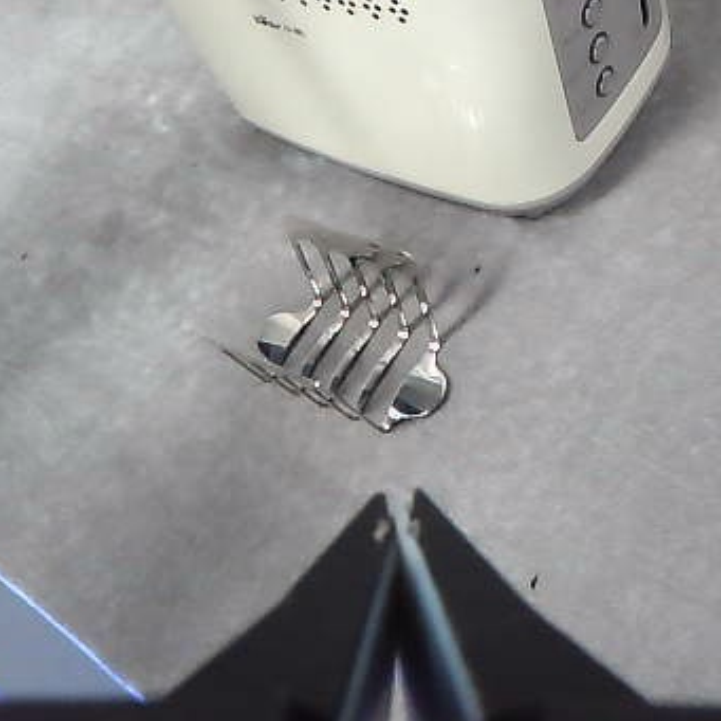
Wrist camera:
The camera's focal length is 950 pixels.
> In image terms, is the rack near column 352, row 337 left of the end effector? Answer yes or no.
yes
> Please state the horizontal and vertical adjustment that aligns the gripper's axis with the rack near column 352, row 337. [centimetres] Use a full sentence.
The gripper should go 2.5 cm to the left and 10.7 cm down.
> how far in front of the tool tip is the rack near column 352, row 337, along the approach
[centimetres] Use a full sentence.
Only counting the approach direction, the rack near column 352, row 337 is forward of the fingertip plane by 35.2 cm.
